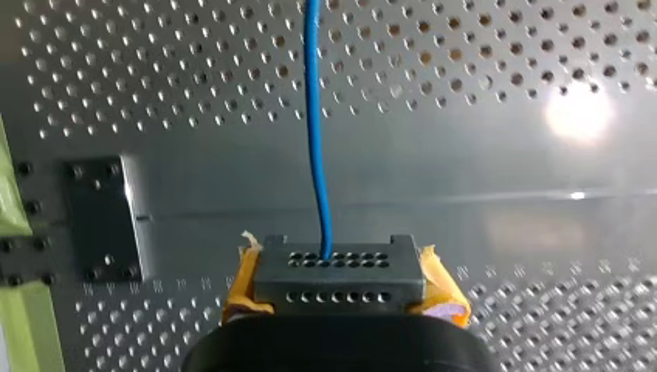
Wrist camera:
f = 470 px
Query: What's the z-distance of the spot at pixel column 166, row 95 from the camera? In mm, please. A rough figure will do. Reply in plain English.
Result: The spot at pixel column 166, row 95 is at a depth of 346 millimeters.
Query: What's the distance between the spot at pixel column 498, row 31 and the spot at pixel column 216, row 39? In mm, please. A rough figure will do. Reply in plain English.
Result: From the spot at pixel column 498, row 31 to the spot at pixel column 216, row 39 it is 194 millimeters.
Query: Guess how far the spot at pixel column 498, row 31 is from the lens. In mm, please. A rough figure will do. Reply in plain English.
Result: The distance from the camera to the spot at pixel column 498, row 31 is 314 millimeters.
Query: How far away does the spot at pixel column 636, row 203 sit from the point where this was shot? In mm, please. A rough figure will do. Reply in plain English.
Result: The spot at pixel column 636, row 203 sits 327 millimeters from the camera.
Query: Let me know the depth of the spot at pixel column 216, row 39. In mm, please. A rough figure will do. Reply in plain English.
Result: In this image, the depth of the spot at pixel column 216, row 39 is roughly 332 millimeters.
